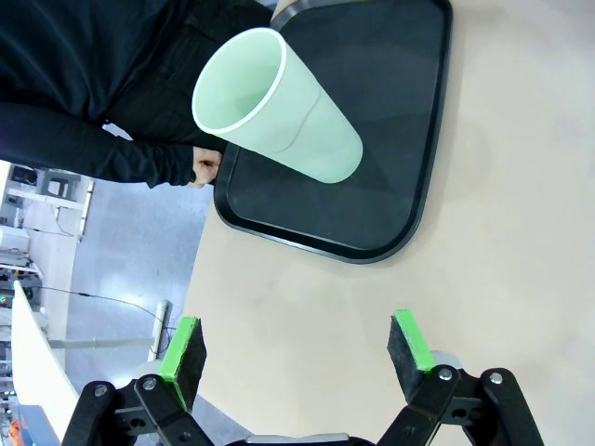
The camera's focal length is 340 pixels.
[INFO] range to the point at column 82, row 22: 34 centimetres
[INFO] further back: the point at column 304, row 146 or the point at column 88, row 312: The point at column 88, row 312
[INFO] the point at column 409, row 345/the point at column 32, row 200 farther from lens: The point at column 32, row 200
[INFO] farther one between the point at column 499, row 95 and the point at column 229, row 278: The point at column 229, row 278
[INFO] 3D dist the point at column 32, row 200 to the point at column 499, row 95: 517 centimetres
